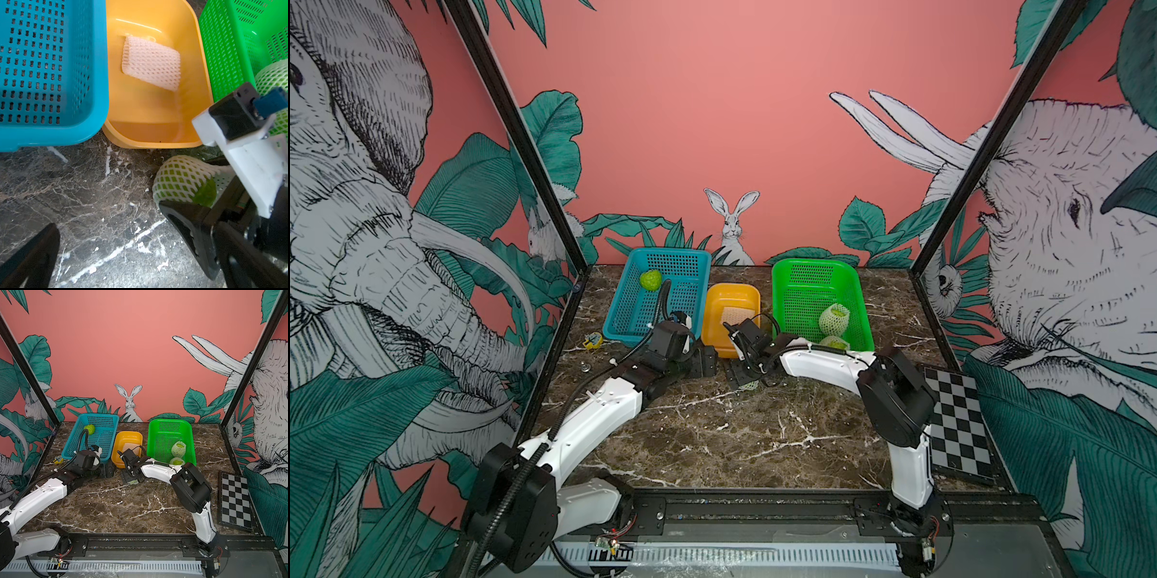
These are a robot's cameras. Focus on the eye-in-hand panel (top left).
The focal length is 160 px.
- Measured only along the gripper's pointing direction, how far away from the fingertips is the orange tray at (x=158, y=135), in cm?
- 17 cm forward.
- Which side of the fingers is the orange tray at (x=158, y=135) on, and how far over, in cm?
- Just about 4 cm right.
